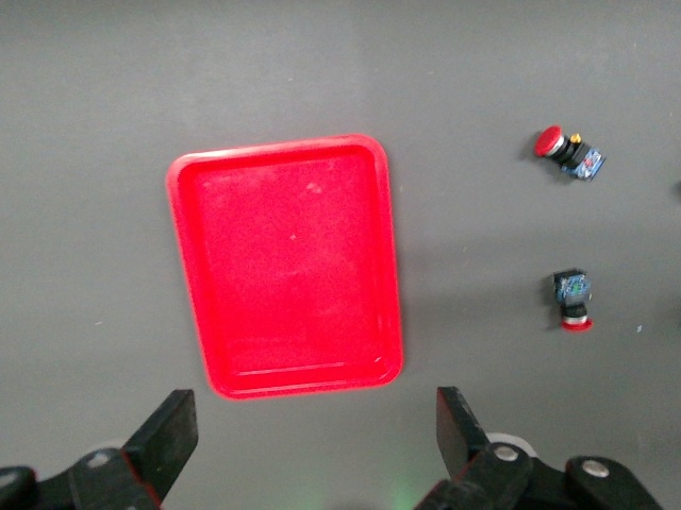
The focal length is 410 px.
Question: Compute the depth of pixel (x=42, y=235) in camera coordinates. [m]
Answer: 0.534

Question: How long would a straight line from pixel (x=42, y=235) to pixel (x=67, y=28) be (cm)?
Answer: 25.5

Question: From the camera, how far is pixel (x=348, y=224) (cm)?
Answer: 53.4

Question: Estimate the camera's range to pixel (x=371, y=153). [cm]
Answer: 49.0

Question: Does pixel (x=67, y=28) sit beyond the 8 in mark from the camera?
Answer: Yes.

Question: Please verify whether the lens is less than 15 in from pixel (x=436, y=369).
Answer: No.

